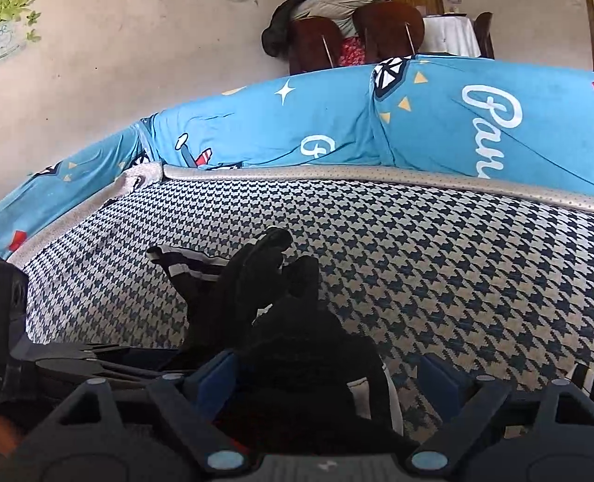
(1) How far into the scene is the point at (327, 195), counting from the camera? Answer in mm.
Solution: 491
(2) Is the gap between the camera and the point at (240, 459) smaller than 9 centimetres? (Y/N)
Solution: Y
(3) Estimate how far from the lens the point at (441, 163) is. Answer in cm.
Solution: 45.1
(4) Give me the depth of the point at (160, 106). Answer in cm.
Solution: 137.7
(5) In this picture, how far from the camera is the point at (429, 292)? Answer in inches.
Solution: 11.0
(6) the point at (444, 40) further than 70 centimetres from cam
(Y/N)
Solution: Y
